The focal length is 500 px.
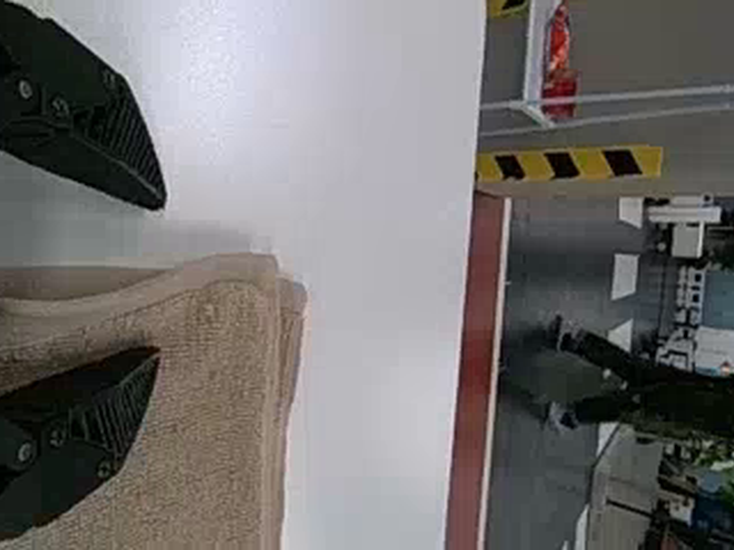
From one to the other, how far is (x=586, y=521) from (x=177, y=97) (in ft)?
22.116

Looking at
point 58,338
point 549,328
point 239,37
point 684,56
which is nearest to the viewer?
point 58,338

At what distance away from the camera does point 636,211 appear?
694.9cm

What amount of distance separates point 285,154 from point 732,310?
535.49 inches

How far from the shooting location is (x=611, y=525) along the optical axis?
22.272ft

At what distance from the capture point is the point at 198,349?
0.667ft

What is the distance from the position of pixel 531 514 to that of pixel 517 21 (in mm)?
3541

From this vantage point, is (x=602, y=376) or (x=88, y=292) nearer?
(x=88, y=292)

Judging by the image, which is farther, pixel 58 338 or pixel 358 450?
pixel 358 450

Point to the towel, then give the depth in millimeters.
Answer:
(214, 402), 212 millimeters

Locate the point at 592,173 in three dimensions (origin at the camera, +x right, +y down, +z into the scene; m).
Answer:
(0.793, -0.361, 1.799)

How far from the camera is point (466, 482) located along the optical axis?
2.818m

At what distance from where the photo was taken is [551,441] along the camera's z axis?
13.961ft

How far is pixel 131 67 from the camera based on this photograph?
0.173 metres

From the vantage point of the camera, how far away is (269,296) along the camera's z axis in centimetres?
22.4

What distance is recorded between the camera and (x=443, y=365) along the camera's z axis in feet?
1.353

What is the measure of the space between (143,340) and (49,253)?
0.046 meters

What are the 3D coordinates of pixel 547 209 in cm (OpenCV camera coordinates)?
(126.0, -46.2, 358.0)
